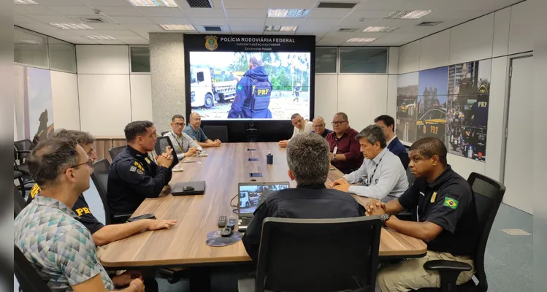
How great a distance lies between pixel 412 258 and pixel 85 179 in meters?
1.67

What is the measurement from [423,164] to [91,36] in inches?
308

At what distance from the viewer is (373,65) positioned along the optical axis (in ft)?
28.8

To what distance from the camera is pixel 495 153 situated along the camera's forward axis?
512 centimetres

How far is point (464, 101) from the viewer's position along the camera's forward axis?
5.83 m

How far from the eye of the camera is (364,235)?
138 centimetres

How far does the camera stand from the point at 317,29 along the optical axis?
6922 millimetres

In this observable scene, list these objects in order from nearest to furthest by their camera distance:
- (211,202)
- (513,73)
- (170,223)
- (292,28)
1. (170,223)
2. (211,202)
3. (513,73)
4. (292,28)

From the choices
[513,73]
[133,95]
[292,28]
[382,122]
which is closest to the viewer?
[382,122]

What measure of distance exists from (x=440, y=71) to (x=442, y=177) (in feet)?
17.6

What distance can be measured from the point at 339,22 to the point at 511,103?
9.90 ft

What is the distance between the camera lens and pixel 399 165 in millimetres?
2607

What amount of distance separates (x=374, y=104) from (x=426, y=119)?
6.40 ft

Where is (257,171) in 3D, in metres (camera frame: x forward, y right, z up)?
(3.55, -0.16, -0.26)

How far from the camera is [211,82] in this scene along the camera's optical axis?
25.7 ft

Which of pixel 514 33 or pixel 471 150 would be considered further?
pixel 471 150

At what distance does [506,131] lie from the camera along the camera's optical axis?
494 centimetres

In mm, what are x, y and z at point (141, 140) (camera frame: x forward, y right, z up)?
(2797, -1058, 44)

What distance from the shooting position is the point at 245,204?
7.15ft

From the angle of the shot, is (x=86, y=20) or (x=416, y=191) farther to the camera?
(x=86, y=20)

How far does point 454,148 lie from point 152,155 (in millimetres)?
5007

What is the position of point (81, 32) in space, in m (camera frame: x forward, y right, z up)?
(7.16, -3.94, 2.33)

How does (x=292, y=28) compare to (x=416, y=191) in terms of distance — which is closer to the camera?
(x=416, y=191)
